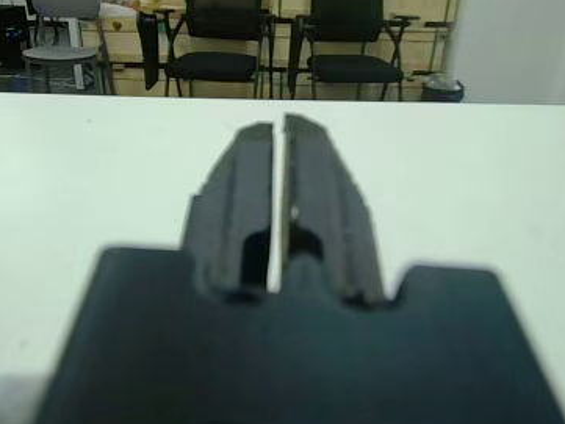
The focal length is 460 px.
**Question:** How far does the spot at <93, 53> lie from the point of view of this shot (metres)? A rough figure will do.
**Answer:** roughly 1.83 meters

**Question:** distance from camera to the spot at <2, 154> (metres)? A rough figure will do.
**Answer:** roughly 0.44 meters

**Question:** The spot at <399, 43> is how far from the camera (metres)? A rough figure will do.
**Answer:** roughly 1.99 meters

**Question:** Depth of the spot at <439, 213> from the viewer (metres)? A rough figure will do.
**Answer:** roughly 0.37 meters

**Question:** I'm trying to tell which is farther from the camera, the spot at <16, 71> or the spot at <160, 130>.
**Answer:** the spot at <16, 71>

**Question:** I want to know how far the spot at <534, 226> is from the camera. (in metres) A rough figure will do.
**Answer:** roughly 0.36 meters

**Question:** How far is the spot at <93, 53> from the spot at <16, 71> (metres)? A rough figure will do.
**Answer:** roughly 1.35 meters

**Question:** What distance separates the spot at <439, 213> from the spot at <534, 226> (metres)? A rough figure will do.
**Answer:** roughly 0.07 meters

